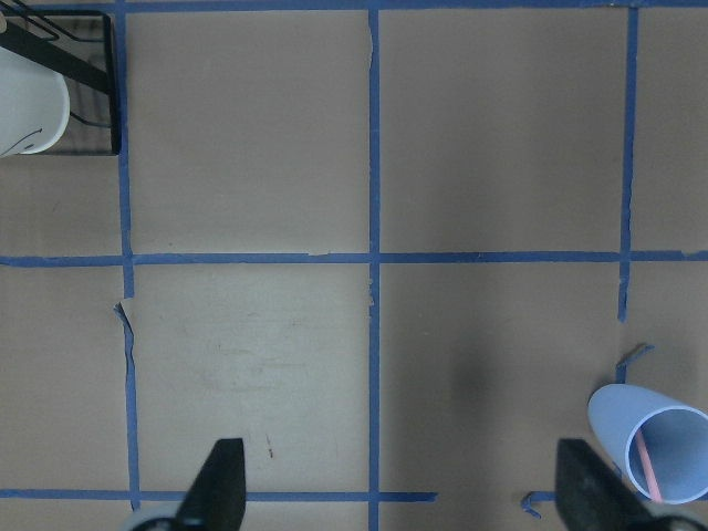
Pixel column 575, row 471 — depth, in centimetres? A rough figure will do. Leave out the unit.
13
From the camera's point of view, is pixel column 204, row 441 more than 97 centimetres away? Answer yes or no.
no
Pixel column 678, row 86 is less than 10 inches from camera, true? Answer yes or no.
no
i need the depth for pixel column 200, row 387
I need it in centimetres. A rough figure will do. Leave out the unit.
51
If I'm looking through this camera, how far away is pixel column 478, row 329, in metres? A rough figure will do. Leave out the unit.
0.50
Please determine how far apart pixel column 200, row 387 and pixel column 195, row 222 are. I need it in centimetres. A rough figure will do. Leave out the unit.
16
